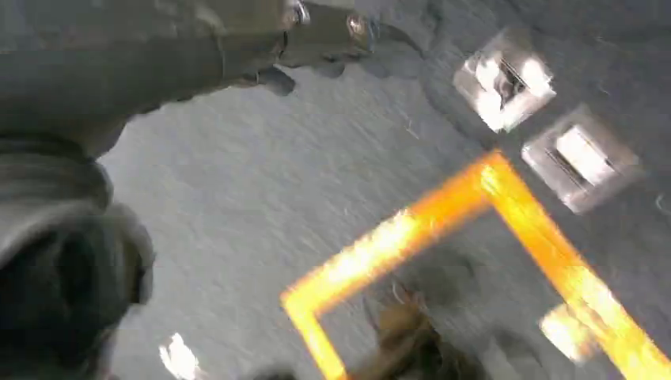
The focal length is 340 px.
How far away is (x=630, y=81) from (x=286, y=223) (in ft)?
2.297

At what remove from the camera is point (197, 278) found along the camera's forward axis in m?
0.976

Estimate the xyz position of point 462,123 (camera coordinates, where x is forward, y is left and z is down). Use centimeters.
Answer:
(62.8, -22.5, -12.5)

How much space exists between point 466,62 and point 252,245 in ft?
2.140

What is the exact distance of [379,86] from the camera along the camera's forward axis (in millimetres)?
716

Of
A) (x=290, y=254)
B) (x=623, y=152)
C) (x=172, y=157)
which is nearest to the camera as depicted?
(x=623, y=152)

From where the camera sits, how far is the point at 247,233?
2.917 feet

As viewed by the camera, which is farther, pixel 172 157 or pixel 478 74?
pixel 172 157

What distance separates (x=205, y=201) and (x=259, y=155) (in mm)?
229

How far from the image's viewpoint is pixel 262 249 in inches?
34.07

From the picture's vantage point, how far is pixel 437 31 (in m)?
0.640

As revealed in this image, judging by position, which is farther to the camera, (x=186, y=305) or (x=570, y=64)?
(x=186, y=305)

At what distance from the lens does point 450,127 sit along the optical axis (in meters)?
0.642

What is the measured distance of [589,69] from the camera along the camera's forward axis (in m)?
0.525

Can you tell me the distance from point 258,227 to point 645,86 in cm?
79.9

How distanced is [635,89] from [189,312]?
3.723 feet

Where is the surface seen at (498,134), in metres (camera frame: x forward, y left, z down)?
(0.599, -0.280, -0.101)

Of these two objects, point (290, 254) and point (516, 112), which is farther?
point (290, 254)

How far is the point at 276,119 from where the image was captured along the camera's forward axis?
0.859m

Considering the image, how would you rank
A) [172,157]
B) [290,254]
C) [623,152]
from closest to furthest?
[623,152] → [290,254] → [172,157]

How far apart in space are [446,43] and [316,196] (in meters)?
0.420

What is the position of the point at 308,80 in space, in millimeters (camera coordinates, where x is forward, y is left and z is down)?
(808, 78, -265)

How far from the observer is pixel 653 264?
0.496 m
